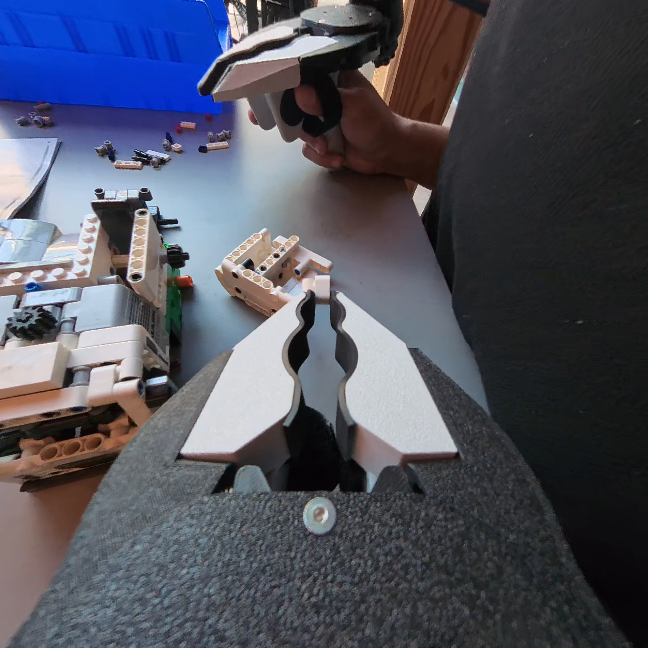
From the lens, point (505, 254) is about 16 cm away.
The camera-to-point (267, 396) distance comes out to 8 cm.
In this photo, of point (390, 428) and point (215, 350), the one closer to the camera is point (390, 428).
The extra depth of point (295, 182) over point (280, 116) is 8 cm.
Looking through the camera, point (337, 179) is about 32 cm away.
